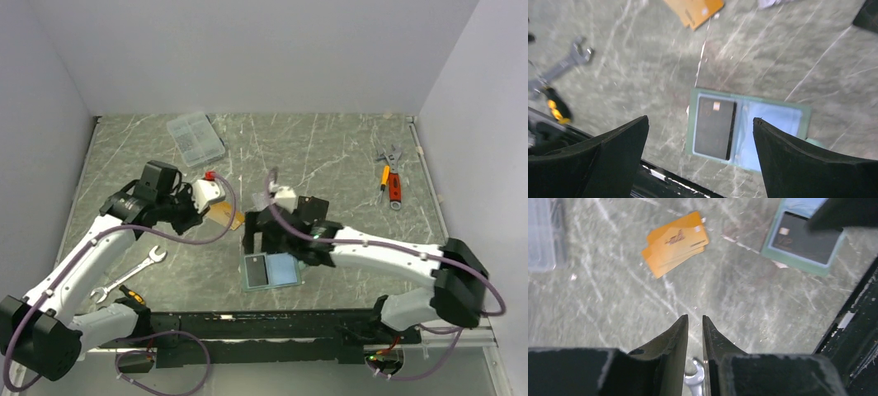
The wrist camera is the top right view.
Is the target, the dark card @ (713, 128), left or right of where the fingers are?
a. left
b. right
b
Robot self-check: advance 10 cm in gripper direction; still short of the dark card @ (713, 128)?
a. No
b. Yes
a
